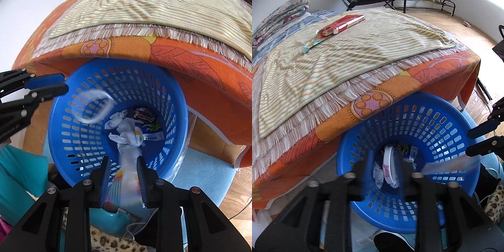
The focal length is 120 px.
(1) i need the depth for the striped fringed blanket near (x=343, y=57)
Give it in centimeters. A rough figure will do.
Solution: 18 centimetres
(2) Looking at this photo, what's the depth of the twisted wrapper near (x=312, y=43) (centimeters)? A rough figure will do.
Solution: 21 centimetres
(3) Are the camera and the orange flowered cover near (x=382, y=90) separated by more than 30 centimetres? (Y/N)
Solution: N
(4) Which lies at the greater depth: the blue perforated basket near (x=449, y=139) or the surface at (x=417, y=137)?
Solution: The surface at (x=417, y=137)
